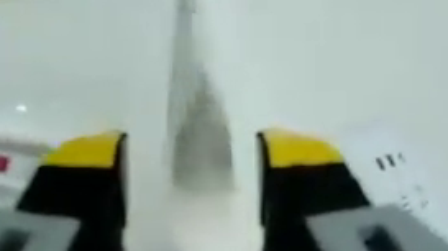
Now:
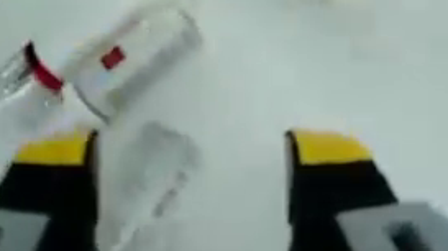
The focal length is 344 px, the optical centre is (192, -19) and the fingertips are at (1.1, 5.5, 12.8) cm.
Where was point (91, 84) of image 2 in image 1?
out of view
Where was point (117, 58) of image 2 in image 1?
[2, 166]
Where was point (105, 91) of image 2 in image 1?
out of view
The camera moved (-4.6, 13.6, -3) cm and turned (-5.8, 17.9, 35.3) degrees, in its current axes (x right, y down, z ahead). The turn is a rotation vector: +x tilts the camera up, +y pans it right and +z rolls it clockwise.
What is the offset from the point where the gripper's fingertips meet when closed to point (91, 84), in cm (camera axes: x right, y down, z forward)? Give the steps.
Same point in image 1: out of view, so can't triangulate
Depth by eye ≈ 18.9 cm
Right of the camera ≈ -5.9 cm
Down from the camera ≈ 6.1 cm
Offset = (right, down, depth) - fingertips = (-5.9, 6.1, 18.9) - (1.1, 5.5, 12.8) = (-7.0, 0.6, 6.1) cm
Between the fingers? no
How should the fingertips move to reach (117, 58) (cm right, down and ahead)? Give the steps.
Same point in image 1: (2, 166)
Lens distortion: too large to triangulate
Depth by eye ≈ 19.6 cm
Right of the camera ≈ -4.4 cm
Down from the camera ≈ 4.6 cm
Offset = (right, down, depth) - fingertips = (-4.4, 4.6, 19.6) - (1.1, 5.5, 12.8) = (-5.5, -0.9, 6.8) cm
Between the fingers? no
